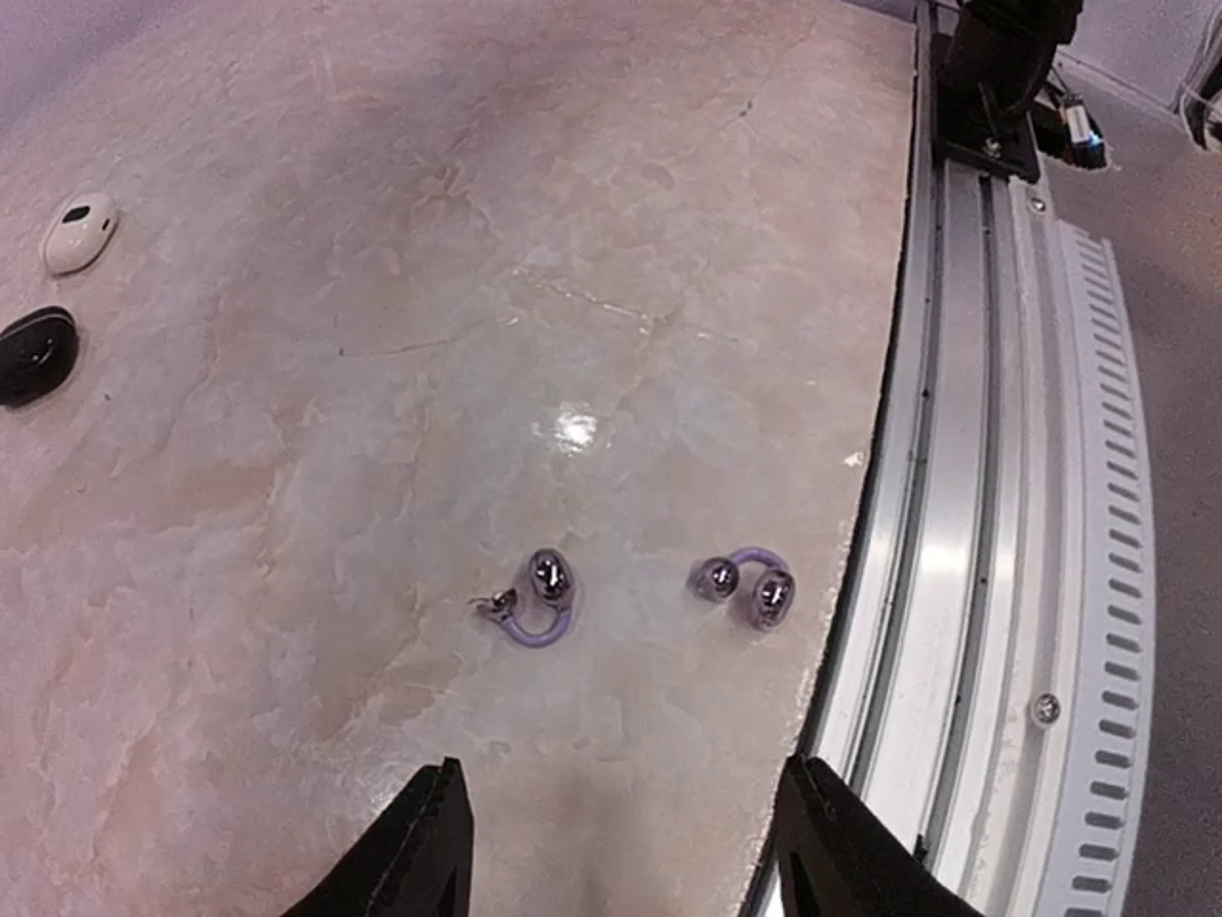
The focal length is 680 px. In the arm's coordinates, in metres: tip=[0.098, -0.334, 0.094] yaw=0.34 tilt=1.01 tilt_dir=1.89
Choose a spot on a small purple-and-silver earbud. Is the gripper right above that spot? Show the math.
Small purple-and-silver earbud: at (715, 581)
Spot straight below the gripper: (610, 812)
Gap right in the image ≈ 0.032 m
Gap up in the image ≈ 0.066 m
Image right, in the arm's axes = (cos(yaw), sin(yaw)) = (cos(0.34), sin(0.34)) = (0.943, 0.333)
Image up, in the arm's axes = (-sin(yaw), cos(yaw)) = (-0.333, 0.943)
Move = gap right · image right + gap up · image up = 0.032 · (0.943, 0.333) + 0.066 · (-0.333, 0.943) = (0.008, 0.073) m
New position = tip + move = (0.098, -0.334) + (0.008, 0.073) = (0.106, -0.261) m
Distance to move = √(0.008² + 0.073²) = 0.073 m
Lined up (within 0.02 m)? 0.073 ≥ 0.02, so no
